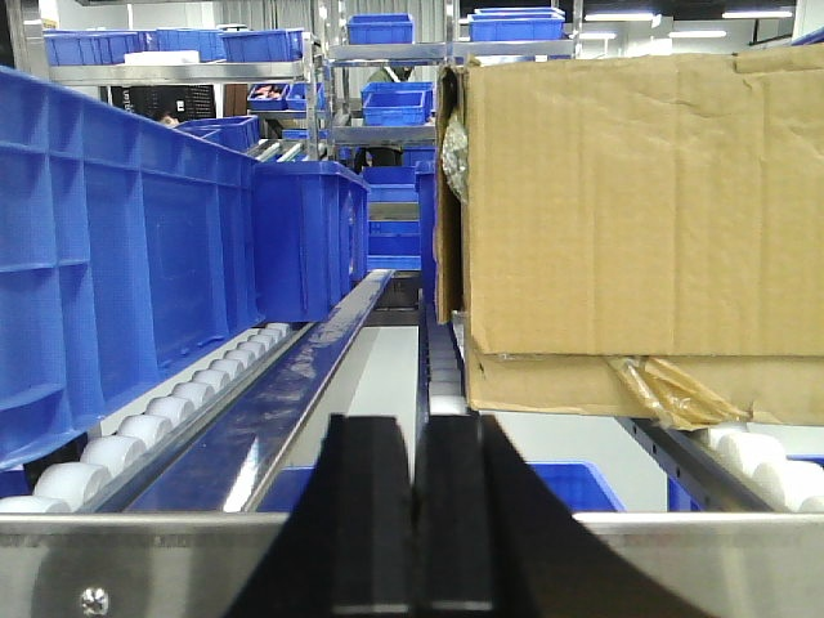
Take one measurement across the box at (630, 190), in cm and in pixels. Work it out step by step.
Real size: about 18.7 cm
Edges: (630, 59), (630, 415)
Size in the image = 415 - 59 = 356 px
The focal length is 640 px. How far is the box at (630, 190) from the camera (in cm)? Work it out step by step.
Depth = focal length * real size / size in the image = 640 * 18.7 / 356 = 33.6 cm
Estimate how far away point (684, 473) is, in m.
0.36
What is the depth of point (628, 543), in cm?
19.4
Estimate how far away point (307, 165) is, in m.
0.65
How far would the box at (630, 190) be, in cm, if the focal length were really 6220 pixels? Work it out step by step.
Depth = focal length * real size / size in the image = 6220 * 18.7 / 356 = 326.7 cm
